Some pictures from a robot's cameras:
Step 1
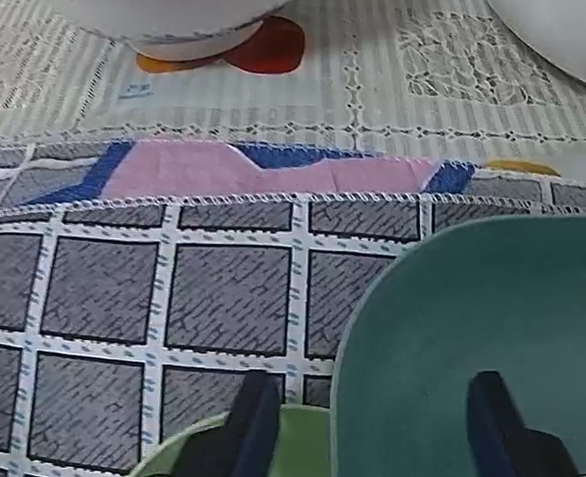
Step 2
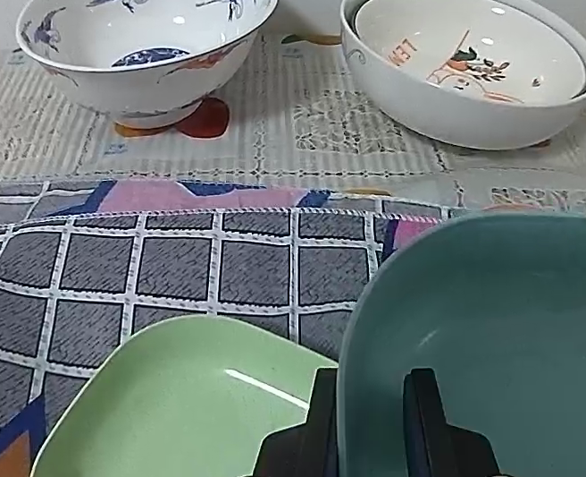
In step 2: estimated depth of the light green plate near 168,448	22.9 cm
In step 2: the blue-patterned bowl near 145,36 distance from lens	41.4 cm
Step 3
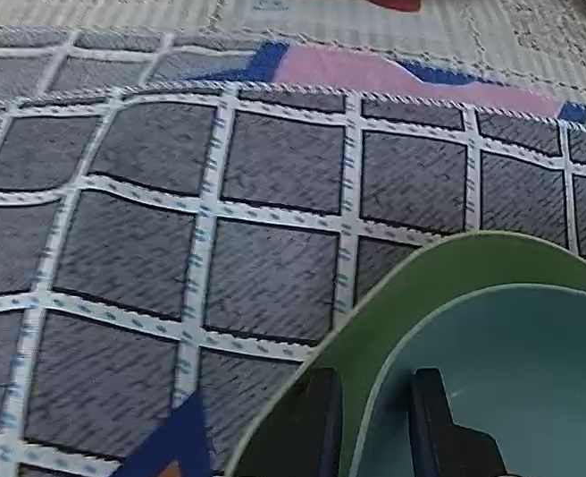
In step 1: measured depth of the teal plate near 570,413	12.3 cm
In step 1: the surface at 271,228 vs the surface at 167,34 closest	The surface at 271,228
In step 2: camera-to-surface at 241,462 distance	22.6 cm
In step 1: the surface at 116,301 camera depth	16.8 cm
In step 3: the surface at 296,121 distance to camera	18.2 cm
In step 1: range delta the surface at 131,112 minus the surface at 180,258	5.7 cm
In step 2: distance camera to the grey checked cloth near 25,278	27.2 cm
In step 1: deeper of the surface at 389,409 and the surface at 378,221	The surface at 378,221
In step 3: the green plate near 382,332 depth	13.3 cm
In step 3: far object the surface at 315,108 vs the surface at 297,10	The surface at 297,10
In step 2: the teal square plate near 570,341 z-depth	14.4 cm
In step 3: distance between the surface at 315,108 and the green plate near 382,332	8.7 cm
